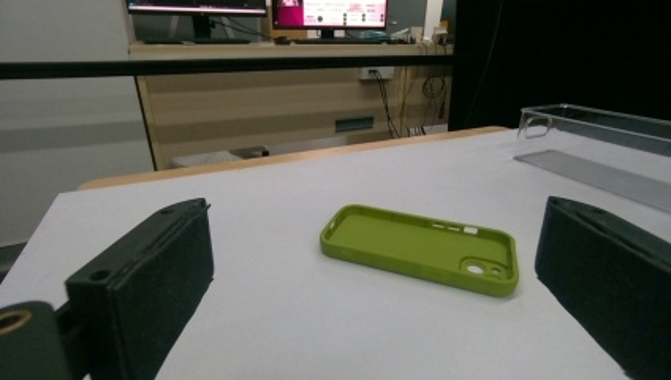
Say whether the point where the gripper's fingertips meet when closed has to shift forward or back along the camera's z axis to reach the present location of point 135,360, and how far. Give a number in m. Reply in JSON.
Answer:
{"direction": "back", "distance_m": 0.052}

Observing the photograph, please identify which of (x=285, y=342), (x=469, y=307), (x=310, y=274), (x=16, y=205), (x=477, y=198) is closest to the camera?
(x=285, y=342)

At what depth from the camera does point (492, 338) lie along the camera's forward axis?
0.677ft

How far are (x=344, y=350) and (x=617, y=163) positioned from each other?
40.1cm

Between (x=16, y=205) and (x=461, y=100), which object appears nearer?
(x=16, y=205)

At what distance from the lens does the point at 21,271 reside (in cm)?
26.0

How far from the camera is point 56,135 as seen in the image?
1.19 meters

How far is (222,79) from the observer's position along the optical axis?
4.498ft

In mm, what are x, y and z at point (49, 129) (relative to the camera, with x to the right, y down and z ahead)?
(-988, -210, 1172)

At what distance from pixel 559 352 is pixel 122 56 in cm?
141.2

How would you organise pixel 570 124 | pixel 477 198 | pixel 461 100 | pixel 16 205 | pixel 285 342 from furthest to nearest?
pixel 461 100, pixel 16 205, pixel 570 124, pixel 477 198, pixel 285 342

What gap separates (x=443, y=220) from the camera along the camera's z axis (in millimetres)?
315

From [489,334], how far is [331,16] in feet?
6.15

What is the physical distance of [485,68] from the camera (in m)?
1.42

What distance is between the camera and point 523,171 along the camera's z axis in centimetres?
46.3

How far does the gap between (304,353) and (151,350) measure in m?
0.14

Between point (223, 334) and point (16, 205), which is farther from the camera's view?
point (16, 205)

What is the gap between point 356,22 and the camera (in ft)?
6.01

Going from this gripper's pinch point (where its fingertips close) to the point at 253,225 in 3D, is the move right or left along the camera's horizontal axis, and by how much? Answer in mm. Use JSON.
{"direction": "left", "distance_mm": 88}

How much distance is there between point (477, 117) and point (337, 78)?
64.8 cm

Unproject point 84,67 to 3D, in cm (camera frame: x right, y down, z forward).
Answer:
(-67.5, -32.9, 91.2)

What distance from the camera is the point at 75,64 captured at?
0.91m

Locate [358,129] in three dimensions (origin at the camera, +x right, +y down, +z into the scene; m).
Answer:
(0.109, -0.307, 1.730)

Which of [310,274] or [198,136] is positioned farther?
[198,136]

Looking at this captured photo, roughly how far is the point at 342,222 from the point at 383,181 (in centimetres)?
12.3

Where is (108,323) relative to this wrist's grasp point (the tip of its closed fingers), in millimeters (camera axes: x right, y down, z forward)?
(-47, 15, -57)

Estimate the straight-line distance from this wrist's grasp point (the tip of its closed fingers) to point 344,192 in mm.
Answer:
286
